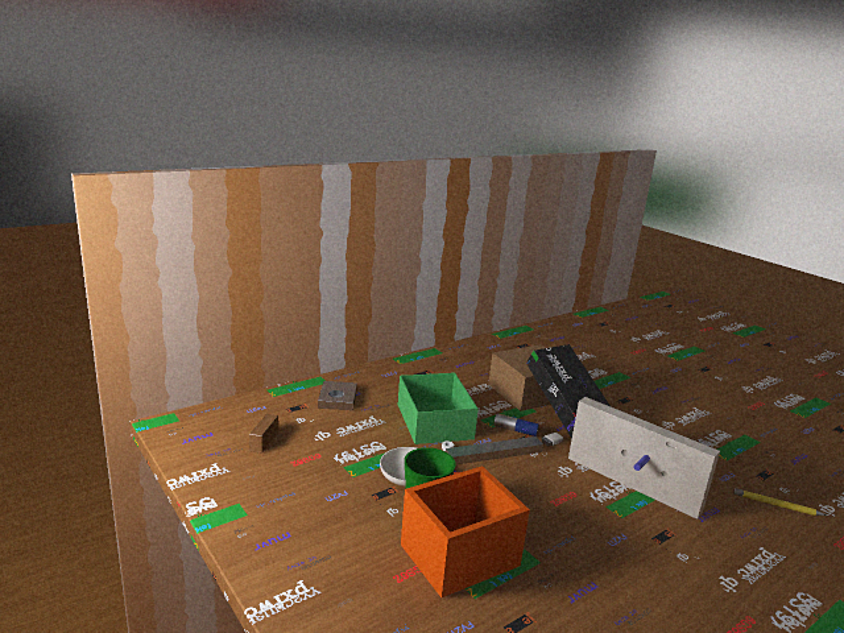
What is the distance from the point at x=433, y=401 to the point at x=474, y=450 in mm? 170
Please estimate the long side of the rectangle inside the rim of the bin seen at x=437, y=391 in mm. 118
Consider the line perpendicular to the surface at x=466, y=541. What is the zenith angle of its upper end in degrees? 90
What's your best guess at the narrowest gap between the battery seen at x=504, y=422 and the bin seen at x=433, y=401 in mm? 42
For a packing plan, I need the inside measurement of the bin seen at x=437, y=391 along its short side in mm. 93
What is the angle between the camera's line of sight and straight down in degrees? 68
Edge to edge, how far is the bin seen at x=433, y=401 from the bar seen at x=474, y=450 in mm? 33
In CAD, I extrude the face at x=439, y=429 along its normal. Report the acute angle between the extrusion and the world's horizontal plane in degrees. 0
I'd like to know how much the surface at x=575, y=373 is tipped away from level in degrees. 26
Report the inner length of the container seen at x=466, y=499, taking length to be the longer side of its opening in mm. 96
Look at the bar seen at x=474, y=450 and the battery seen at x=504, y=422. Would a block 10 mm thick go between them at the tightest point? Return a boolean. true
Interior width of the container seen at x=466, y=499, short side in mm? 79
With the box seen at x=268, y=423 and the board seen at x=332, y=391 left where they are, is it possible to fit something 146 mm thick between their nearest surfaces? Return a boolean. false
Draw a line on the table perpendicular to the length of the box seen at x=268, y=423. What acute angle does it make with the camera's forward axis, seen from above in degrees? 78
